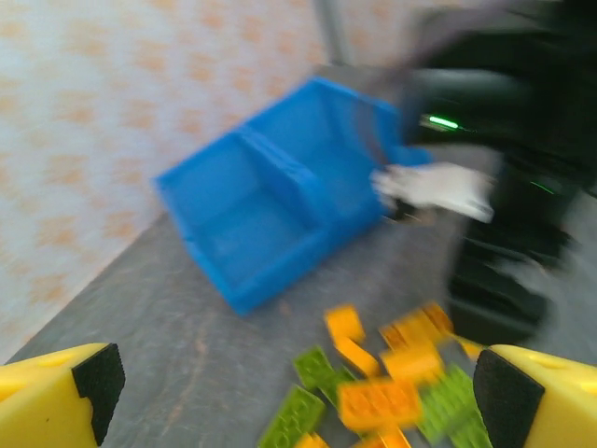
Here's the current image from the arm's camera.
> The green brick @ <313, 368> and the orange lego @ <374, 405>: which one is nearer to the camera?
orange lego
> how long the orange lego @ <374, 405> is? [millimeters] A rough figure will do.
64
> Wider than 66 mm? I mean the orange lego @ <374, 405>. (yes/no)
No.
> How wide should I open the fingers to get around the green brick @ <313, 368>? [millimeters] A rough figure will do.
33
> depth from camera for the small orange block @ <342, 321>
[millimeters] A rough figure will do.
382
